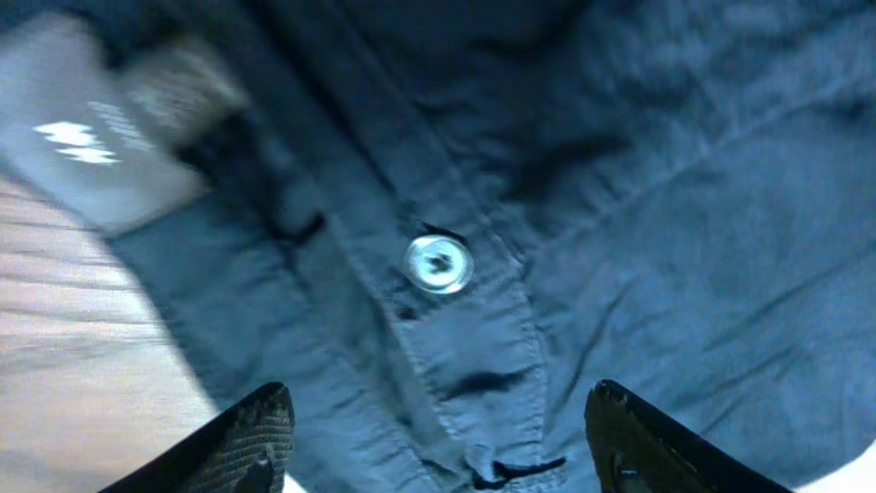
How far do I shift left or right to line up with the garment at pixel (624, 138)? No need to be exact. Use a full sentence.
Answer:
The side-to-side move that centers the gripper on the garment at pixel (624, 138) is 6 centimeters to the right.
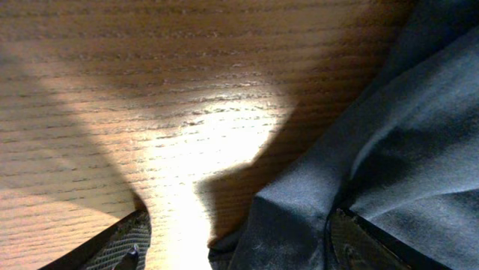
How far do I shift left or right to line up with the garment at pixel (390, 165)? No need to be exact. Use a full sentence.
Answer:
The side-to-side move that centers the gripper on the garment at pixel (390, 165) is 5 centimeters to the right.
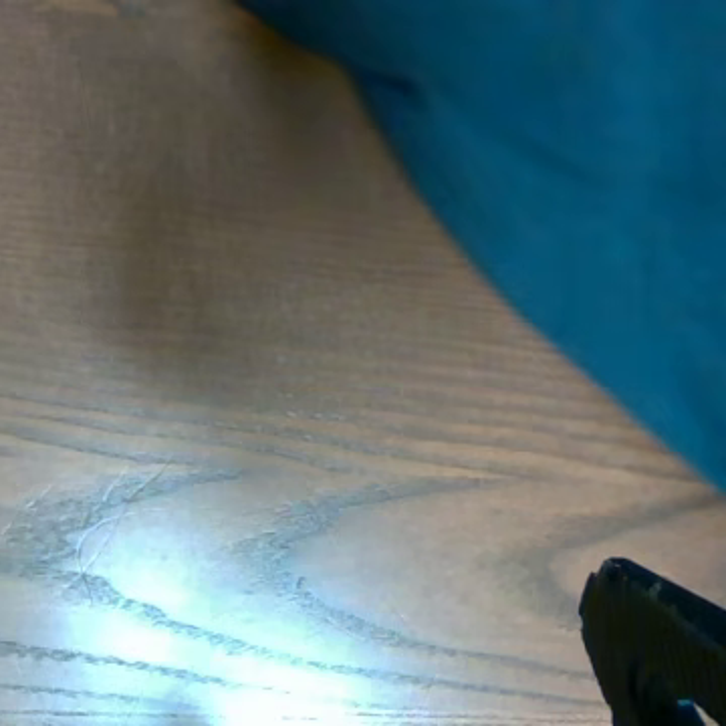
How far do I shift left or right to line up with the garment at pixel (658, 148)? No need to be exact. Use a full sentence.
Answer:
The side-to-side move that centers the gripper on the garment at pixel (658, 148) is 17 centimeters to the right.
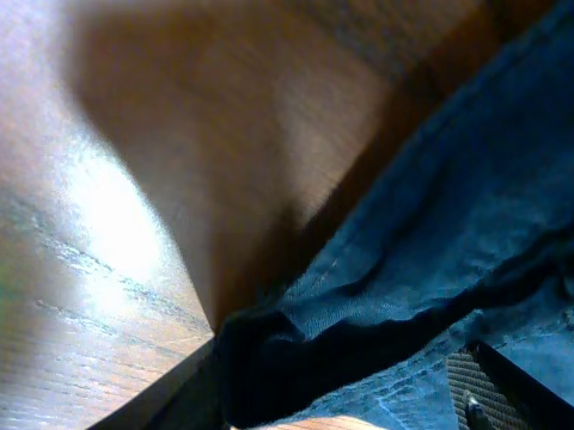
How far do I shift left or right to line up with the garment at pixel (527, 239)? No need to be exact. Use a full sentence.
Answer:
The side-to-side move that centers the gripper on the garment at pixel (527, 239) is 4 centimeters to the right.
